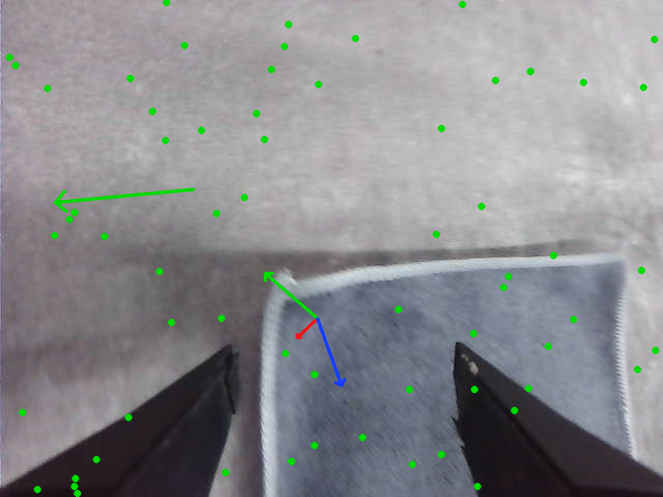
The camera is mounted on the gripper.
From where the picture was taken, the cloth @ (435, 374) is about 218 mm away.
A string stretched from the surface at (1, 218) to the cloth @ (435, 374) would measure 177 mm.
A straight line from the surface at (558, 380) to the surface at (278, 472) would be 178 mm long.
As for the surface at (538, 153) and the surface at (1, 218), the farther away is the surface at (538, 153).
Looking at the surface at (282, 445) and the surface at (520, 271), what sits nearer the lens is the surface at (282, 445).
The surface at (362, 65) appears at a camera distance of 230 mm.
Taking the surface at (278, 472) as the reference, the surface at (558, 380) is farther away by 102 mm.
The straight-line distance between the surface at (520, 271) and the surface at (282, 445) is 168 mm.
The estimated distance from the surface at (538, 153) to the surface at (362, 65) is 140 mm.
